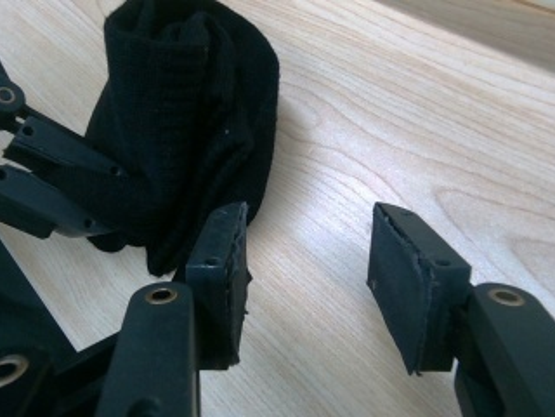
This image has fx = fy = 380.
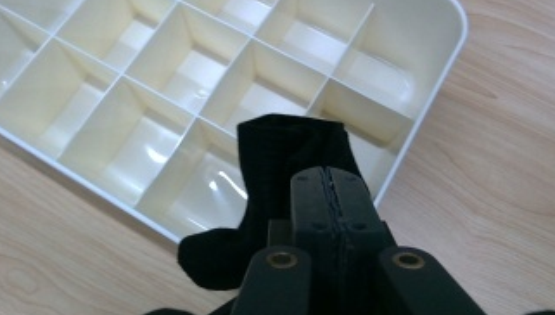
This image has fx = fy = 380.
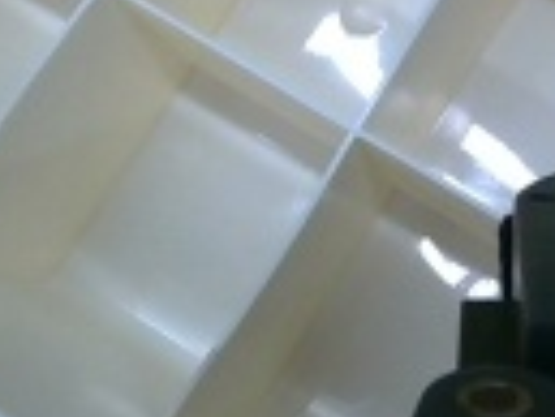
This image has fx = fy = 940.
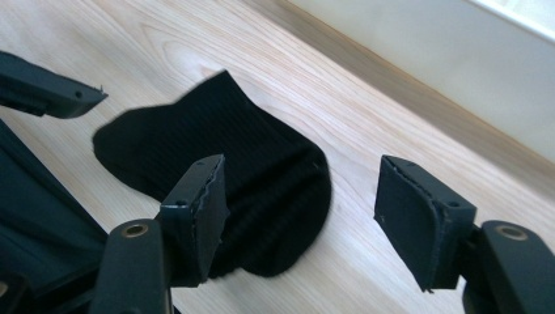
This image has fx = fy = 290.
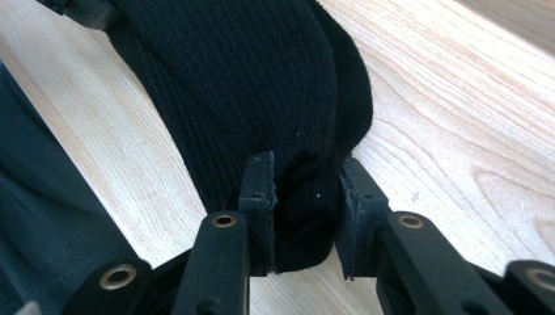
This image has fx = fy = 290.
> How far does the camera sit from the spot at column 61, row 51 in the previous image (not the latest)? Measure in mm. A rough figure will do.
236
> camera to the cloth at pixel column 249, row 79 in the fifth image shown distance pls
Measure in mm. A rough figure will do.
103
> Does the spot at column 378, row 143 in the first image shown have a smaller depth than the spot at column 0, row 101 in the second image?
Yes.
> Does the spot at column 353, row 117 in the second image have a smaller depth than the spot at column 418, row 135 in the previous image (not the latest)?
No.
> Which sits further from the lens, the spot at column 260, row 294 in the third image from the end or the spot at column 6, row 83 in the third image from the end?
spot at column 6, row 83 in the third image from the end
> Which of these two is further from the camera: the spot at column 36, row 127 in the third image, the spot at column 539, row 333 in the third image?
spot at column 36, row 127 in the third image
